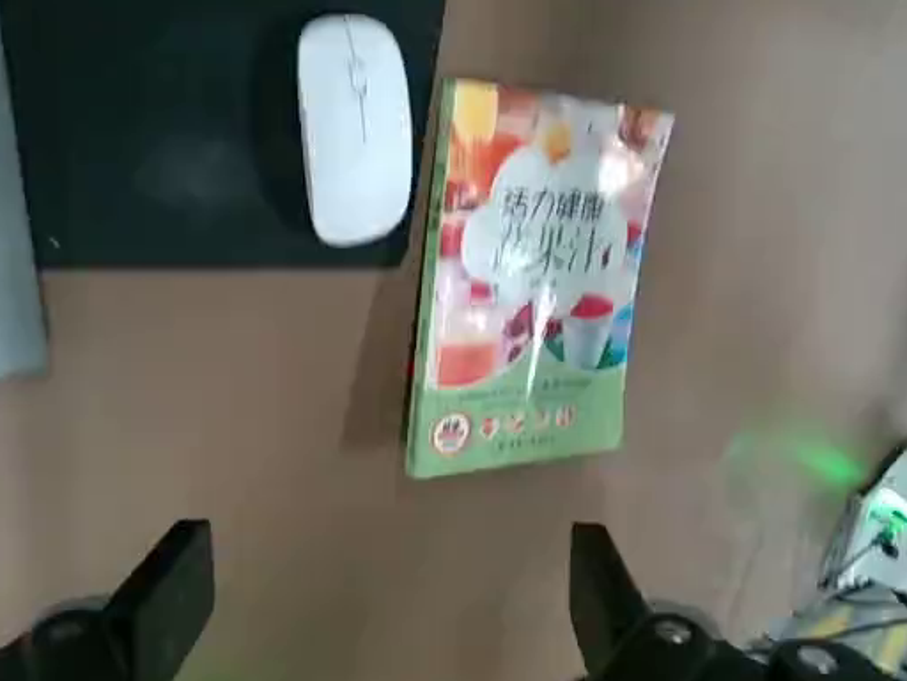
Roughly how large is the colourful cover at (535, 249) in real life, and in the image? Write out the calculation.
Real span ≈ 24.1 cm
Edge pixels: (500, 465), (560, 96)
Apparent span = √((560 − 500)² + (465 − 96)²) = 374 px
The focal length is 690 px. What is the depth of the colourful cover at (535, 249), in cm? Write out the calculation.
Distance from the camera = focal length × real span ÷ apparent span = 690 × 24.1 ÷ 374 = 44.5 cm
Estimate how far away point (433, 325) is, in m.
0.413
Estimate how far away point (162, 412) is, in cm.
36.4
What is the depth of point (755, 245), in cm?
58.6
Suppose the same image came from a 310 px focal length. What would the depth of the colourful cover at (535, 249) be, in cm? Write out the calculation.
Distance from the camera = focal length × real span ÷ apparent span = 310 × 24.1 ÷ 374 = 20.0 cm
